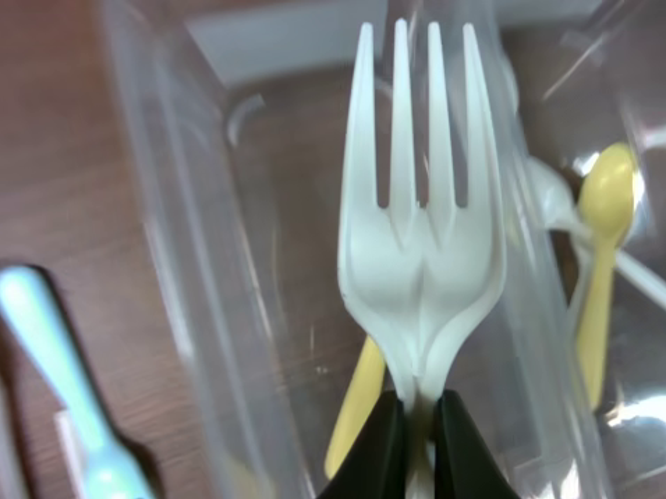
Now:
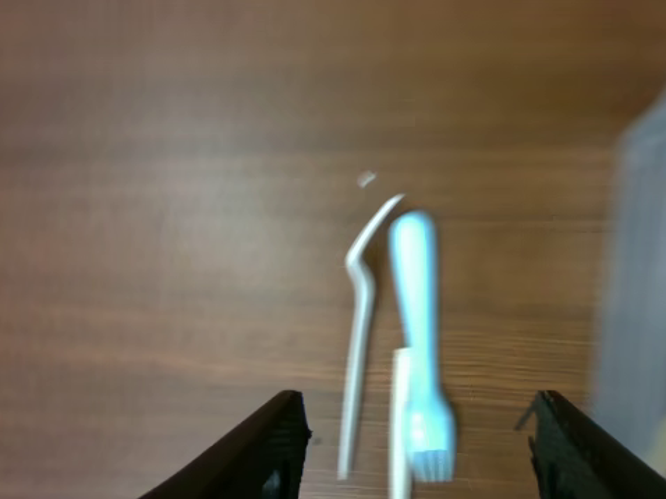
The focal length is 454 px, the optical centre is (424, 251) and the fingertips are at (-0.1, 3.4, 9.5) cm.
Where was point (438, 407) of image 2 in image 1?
[121, 456]
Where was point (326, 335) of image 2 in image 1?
out of view
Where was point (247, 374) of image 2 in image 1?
out of view
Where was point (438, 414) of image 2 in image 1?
[124, 463]
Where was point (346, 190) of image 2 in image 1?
out of view
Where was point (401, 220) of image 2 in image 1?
[0, 282]
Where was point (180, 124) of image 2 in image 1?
out of view
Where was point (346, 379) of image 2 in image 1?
out of view
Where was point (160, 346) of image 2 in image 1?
out of view
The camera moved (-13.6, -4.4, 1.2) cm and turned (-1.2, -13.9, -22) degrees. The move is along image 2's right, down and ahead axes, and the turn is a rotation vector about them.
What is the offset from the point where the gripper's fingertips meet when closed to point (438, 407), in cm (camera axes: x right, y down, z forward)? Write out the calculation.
Same point in image 1: (121, 456)
Lens distortion: small
With the camera's turn undone = (121, 456) rotated by (1.2, 13.9, 22) degrees = (216, 328)
Shift in x = 216 - 438 = -222 px
Pixels from centre = 216 - 424 = -208 px
Depth = (focal length * move right - pixels from centre * move ahead) / shift = (454 * (-13.6) - (-208) * 1.2) / (-222) = (-6174.4 - (-249.6)) / (-222) = -5924.8 / (-222) = 26.7 cm
Right of the camera = (x - centre x) * depth / focal length = (438 - 424) * 26.7 / 454 = 0.8 cm
Down from the camera = (y - centre y) * depth / focal length = (407 - 251) * 26.7 / 454 = 9.2 cm
Offset = (right, down, depth) - fingertips = (0.8, 9.2, 26.7) - (-0.1, 3.4, 9.5) = (0.9, 5.8, 17.2) cm
Would closing now pinch that exact spot? no
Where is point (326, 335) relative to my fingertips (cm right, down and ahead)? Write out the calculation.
Same point in image 1: out of view, so can't triangulate
Estimated depth ~ 27.2 cm
Right of the camera = (x - centre x) * depth / focal length = (326 - 424) * 27.2 / 454 = -5.9 cm
Down from the camera = (y - centre y) * depth / focal length = (335 - 251) * 27.2 / 454 = 5.0 cm
Offset = (right, down, depth) - fingertips = (-5.9, 5.0, 27.2) - (-0.1, 3.4, 9.5) = (-5.8, 1.6, 17.7) cm
Would closing now pinch that exact spot? no
